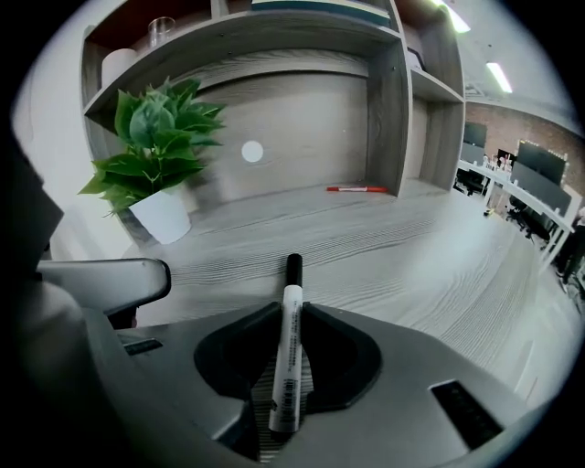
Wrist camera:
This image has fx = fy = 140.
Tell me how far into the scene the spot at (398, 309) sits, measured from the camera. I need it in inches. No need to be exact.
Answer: Approx. 4 in.
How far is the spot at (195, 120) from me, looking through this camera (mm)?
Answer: Approx. 152 mm.
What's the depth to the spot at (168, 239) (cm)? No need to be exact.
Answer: Approx. 21 cm.
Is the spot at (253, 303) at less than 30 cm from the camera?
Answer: Yes.
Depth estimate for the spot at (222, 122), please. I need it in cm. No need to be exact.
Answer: Approx. 24 cm.
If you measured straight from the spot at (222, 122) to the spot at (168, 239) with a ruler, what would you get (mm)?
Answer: Approx. 275 mm.
